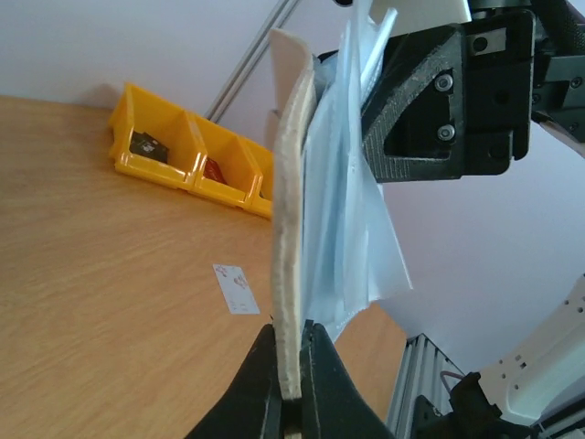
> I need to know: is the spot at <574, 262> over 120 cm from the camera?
No
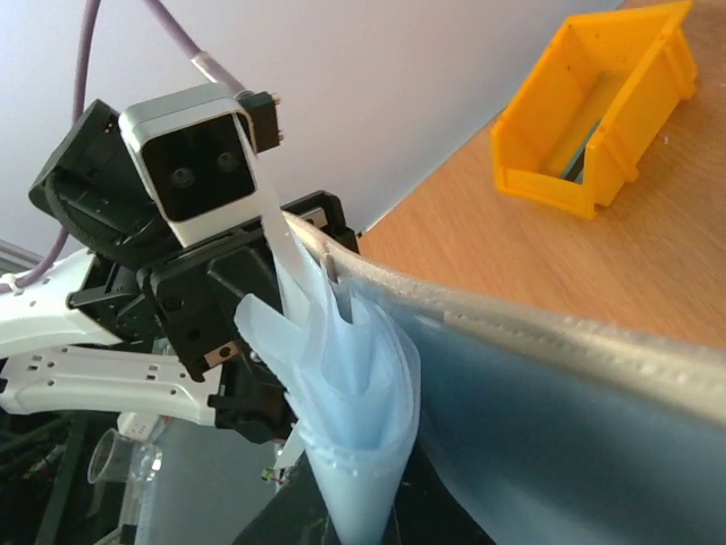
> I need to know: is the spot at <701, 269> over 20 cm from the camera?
Yes
